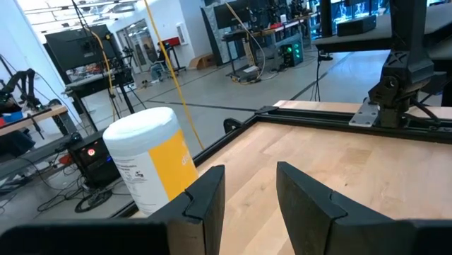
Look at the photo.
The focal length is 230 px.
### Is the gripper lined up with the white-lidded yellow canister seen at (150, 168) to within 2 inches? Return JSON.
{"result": false}

